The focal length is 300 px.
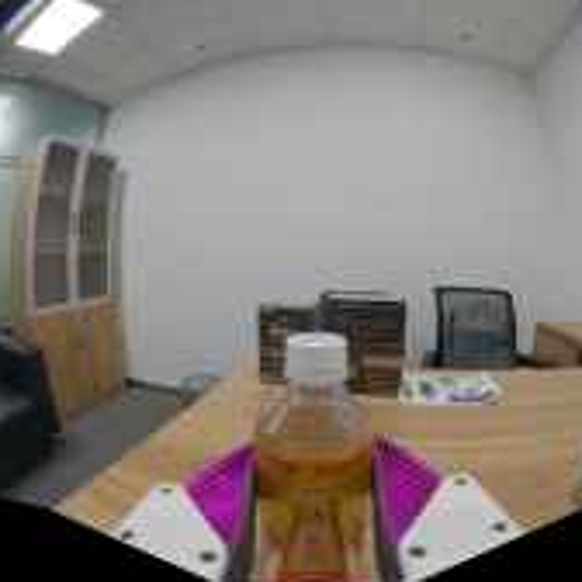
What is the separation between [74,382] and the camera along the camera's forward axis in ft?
4.894

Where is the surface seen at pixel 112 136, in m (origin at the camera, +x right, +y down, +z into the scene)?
(-1.536, -1.343, 1.960)

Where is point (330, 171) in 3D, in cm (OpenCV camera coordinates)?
(20.9, -67.4, 159.4)

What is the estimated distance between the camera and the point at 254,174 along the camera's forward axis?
1.695 meters

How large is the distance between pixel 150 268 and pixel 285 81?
5.004 feet

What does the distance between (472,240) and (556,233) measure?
2.117 feet

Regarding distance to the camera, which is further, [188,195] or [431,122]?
[188,195]

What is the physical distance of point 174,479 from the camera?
0.862 ft

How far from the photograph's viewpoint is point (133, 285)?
195.5cm

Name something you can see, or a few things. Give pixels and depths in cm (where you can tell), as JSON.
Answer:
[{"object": "dark brown box", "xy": [337, 334]}, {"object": "black office chair", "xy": [472, 323], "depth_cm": 109.8}, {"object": "white cap", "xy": [320, 362], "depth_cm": 10.8}, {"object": "wooden bookcase", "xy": [71, 265], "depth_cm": 151.4}, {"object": "desk", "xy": [500, 448], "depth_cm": 28.3}, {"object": "clear plastic bottle", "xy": [316, 472]}]

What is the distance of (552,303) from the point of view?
1.318m

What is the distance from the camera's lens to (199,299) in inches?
71.96

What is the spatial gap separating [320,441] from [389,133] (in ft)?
5.870

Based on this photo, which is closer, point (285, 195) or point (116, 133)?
point (285, 195)

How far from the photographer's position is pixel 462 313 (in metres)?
1.119

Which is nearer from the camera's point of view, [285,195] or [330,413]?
[330,413]

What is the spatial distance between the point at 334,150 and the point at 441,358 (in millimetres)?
1235

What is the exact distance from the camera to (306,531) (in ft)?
0.318
